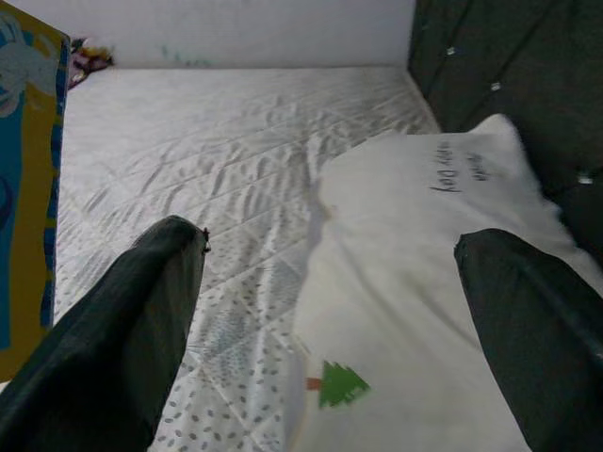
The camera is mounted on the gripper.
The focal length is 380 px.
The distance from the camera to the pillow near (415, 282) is 0.35 metres.
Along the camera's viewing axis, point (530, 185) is 0.48 metres out.
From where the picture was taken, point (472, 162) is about 0.51 metres away.
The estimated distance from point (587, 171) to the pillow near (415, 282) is 0.27 metres.
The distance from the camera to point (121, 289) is 0.07 metres.
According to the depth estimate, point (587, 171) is 0.44 metres from the camera.
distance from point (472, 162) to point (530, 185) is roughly 0.08 metres
